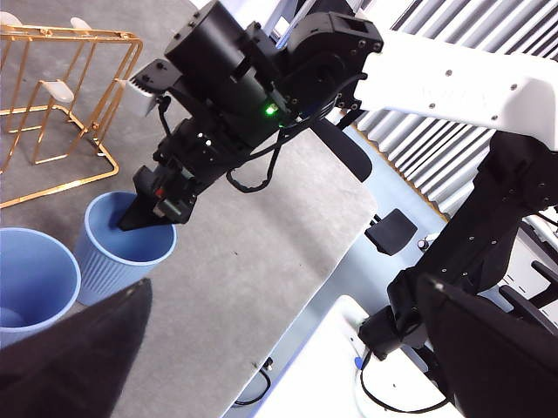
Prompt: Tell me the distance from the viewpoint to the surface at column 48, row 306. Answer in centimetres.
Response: 33.1 cm

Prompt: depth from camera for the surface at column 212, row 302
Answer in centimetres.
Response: 50.0 cm

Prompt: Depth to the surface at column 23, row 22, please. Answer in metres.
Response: 0.613 m

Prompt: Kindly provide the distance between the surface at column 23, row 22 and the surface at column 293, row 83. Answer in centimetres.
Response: 55.1 cm

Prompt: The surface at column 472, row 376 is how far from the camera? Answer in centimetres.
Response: 10.3 cm

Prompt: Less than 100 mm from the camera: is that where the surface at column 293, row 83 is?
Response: nope

